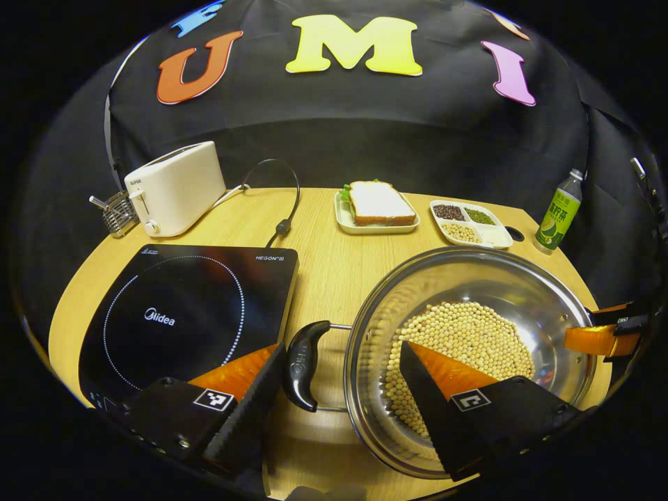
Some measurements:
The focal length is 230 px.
What's the distance from my viewpoint to the surface at 403,159 in inches? Roughly is fine. Tell me briefly.
Estimated at 20 inches.

In this picture, how far from the camera is the bean-filled steel pot at 518,292 in inches? Roughly is fine. Tell me briefly.
About 7 inches from the camera.

hey which is further back, the surface at 244,200 or the surface at 171,289
Tell me briefly.
Looks like the surface at 244,200.

Depth check: is the surface at 390,152 in front of the surface at 216,298 from the camera's point of view? True or false?
false

Order the black induction cooktop at 184,313 and the surface at 413,125 by distance to the camera: which is closest? Answer in a sentence.
I'd say the black induction cooktop at 184,313.

How far back from the lens is the surface at 227,151 in inches? Roughly is fine. Tell me briefly.
About 20 inches.

The black induction cooktop at 184,313 to the bean-filled steel pot at 518,292, how far in inches? Roughly is fine. Tell me briefly.
roughly 14 inches

I want to know how far the surface at 171,289 is from the surface at 390,152. Use inches. Roughly is fine. Tell me briefly.
22 inches

